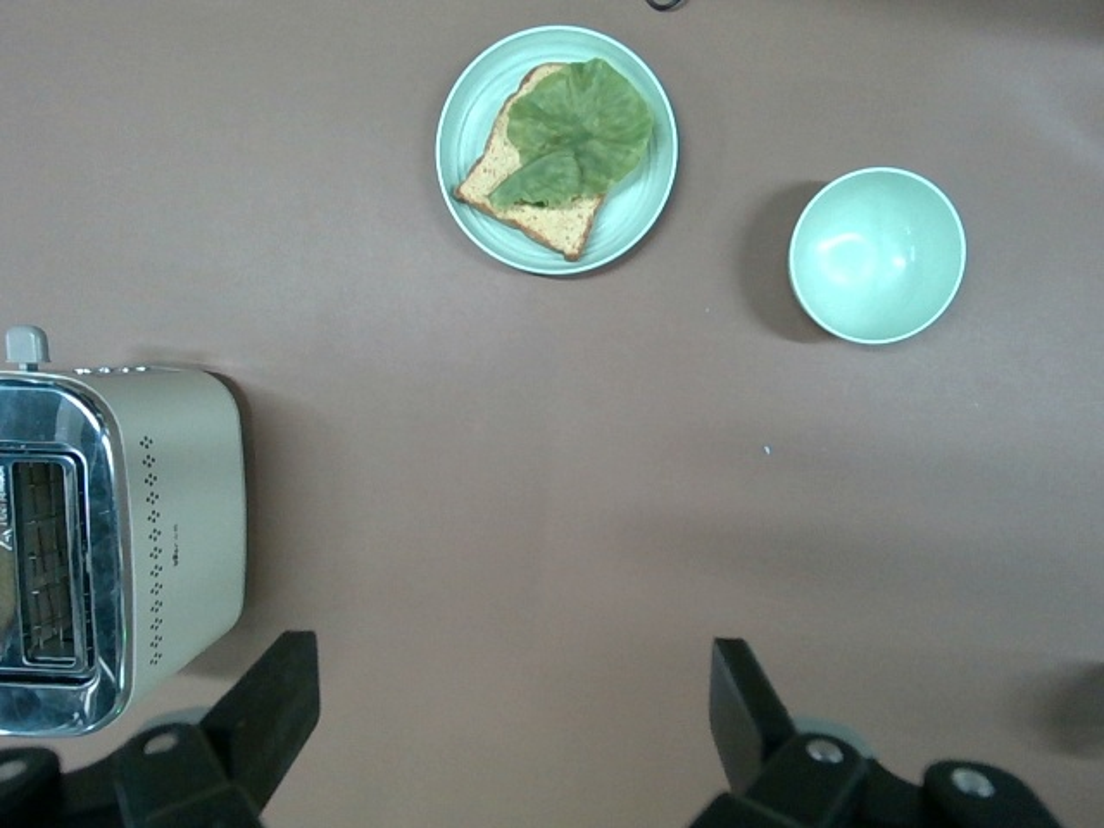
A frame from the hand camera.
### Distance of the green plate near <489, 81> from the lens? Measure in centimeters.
Somewhere near 55.3 centimeters.

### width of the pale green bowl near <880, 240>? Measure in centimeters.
Around 13.0 centimeters across.

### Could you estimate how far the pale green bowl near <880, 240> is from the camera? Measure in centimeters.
It's 54.8 centimeters away.

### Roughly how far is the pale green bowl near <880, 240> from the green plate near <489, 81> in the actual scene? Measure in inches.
It's about 13.8 inches.

